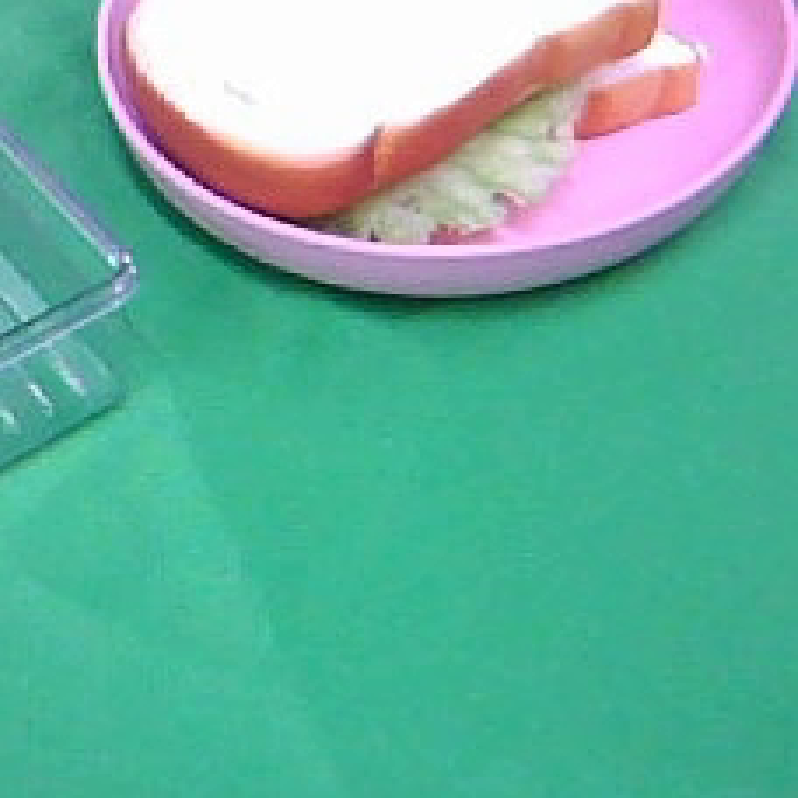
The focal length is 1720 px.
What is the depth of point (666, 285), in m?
0.488
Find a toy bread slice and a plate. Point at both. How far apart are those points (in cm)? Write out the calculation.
Toy bread slice: at (645, 85), depth ≈ 51.8 cm
Plate: at (638, 183), depth ≈ 51.0 cm
Offset across the image ≈ 3.1 cm
Depth offset = 51.8 - 51.0 = 0.8 cm
Straight-line distance = √(offset across the image² + depth offset²) = √(3.1² + 0.8²) = 3.2 cm
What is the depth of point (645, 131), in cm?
52.6
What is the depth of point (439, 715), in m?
0.404
